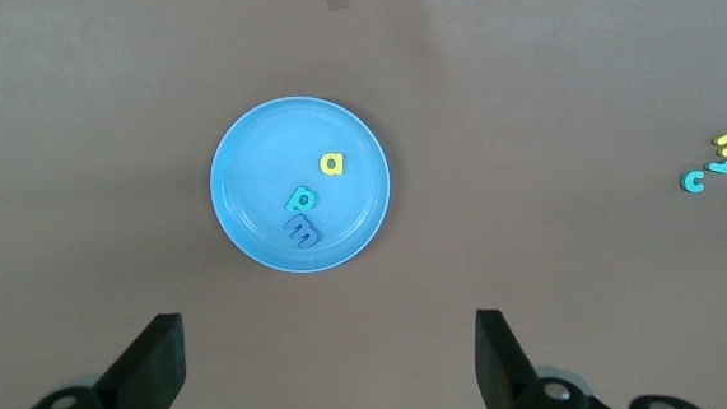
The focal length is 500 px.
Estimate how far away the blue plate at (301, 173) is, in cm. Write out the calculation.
Actual span ≈ 19.7 cm
Edge pixels: (210, 184), (388, 184)
Span in pixels = 388 − 210 = 178 px
Distance = focal length × actual span / span in pixels = 500 × 19.7 / 178 = 55.3 cm
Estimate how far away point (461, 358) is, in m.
0.594
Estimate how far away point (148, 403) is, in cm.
12.5
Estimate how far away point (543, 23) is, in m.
0.546
